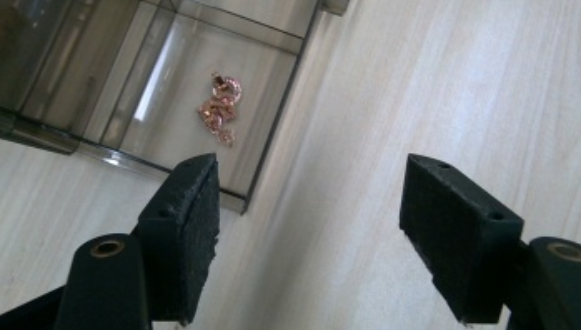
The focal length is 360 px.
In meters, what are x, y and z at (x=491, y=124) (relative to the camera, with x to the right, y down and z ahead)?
(0.095, -0.019, 0.171)

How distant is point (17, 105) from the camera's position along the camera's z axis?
4.92 inches

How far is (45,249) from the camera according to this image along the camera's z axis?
15.8cm

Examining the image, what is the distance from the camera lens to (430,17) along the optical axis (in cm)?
17.7

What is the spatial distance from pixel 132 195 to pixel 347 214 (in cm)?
9.8

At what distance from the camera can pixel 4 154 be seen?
16.2cm

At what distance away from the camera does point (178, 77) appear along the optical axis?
169mm

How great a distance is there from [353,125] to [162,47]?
0.098m

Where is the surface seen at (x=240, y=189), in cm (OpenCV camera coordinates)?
(-2.3, 1.1, 16.4)

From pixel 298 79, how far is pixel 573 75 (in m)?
0.132

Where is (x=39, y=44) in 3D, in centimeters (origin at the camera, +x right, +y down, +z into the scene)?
(-9.0, -4.3, 12.6)

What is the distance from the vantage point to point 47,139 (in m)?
0.150

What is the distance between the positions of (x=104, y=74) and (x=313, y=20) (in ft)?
0.339

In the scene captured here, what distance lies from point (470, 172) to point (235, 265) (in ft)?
0.378

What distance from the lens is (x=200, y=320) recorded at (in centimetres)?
15.7

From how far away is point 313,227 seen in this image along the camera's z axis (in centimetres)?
16.3

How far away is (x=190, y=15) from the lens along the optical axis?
0.172 m

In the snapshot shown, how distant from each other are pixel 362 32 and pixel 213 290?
13.8 centimetres
